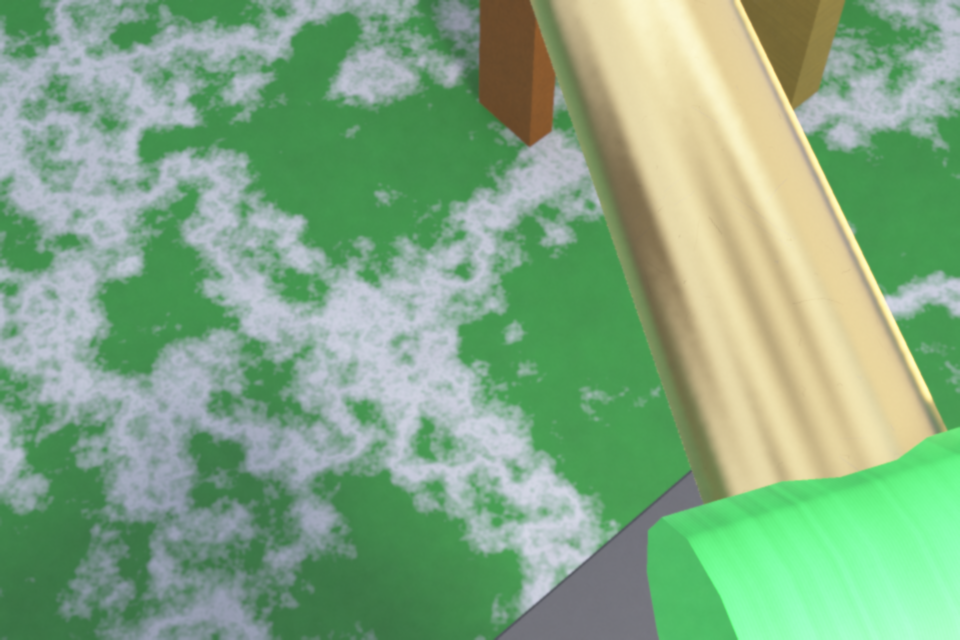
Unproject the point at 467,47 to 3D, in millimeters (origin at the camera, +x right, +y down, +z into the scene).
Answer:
(-17, -365, 2165)

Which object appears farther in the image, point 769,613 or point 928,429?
point 928,429

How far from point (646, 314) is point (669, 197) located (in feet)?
0.09

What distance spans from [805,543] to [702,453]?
1.99 inches

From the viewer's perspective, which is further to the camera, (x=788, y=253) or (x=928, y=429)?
(x=788, y=253)

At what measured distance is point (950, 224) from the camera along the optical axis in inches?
79.78

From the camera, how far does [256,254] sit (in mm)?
2002

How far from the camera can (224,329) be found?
195.0 cm

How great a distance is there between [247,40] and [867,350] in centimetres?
191.3

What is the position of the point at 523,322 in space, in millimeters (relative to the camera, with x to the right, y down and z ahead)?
(53, 3, 1955)

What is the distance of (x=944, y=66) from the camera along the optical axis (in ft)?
7.05

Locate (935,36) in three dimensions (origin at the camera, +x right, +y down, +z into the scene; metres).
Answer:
(0.613, -0.382, 2.176)

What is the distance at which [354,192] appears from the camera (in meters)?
2.05

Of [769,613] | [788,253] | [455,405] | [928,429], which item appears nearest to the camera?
[769,613]

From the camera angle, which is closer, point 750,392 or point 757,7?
point 750,392

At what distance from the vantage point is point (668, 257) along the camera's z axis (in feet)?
1.21

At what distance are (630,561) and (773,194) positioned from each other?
1.809 feet

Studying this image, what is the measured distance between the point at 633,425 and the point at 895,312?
1.179ft

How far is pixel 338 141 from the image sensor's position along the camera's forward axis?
2088 mm

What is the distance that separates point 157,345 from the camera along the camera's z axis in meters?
1.94

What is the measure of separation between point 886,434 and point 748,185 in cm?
7.4

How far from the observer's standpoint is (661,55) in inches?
15.75

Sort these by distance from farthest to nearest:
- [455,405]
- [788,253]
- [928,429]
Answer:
1. [455,405]
2. [788,253]
3. [928,429]
